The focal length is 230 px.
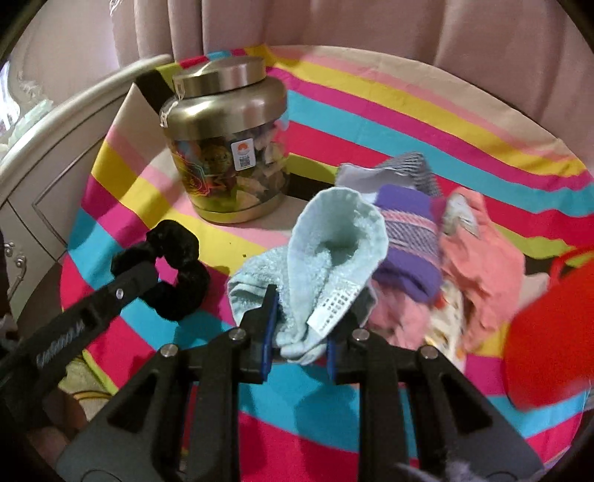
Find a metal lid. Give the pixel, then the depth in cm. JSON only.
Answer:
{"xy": [221, 76], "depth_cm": 15.0}

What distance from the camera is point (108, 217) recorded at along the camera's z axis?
0.219 m

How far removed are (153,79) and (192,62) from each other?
8.3 cm

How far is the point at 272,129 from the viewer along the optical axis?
20.4 cm

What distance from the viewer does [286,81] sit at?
0.378 meters

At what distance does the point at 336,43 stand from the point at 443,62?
215 millimetres

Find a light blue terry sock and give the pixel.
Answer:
(327,259)

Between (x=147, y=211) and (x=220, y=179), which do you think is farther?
(x=147, y=211)

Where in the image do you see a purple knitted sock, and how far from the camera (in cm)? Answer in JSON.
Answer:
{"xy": [408, 237], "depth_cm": 17.9}

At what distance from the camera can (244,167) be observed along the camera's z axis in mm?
204

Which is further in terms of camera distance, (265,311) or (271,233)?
(271,233)

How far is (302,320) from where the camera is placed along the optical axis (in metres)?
0.085

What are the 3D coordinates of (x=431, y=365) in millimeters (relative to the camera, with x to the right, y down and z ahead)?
(43, 44, 57)

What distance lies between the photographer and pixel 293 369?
15.9 centimetres

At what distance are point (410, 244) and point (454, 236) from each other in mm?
48

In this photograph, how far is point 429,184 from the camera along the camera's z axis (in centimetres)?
23.4

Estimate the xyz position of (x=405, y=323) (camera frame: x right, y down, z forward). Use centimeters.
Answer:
(7.1, 6.2, 13.4)

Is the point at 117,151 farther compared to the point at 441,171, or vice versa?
the point at 441,171

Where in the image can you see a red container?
[550,334]

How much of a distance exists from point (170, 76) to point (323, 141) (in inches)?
10.80

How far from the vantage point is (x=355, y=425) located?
12.6cm
